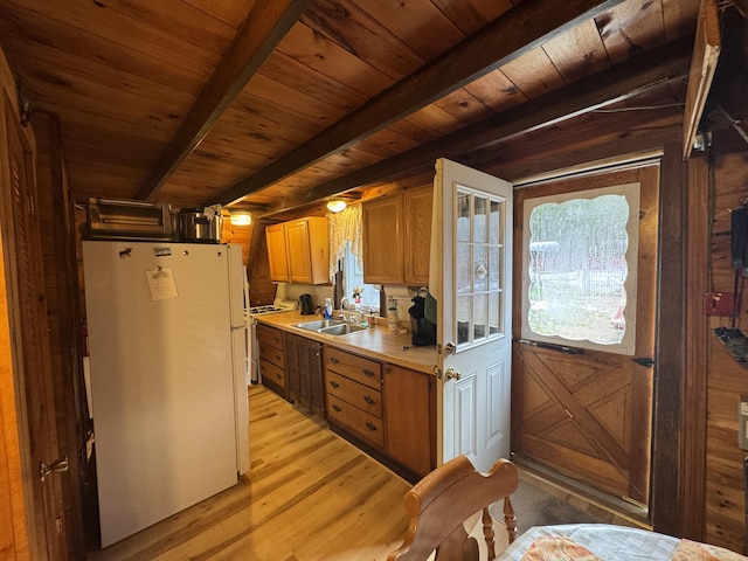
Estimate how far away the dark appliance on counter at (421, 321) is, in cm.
229.1
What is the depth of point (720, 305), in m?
1.346
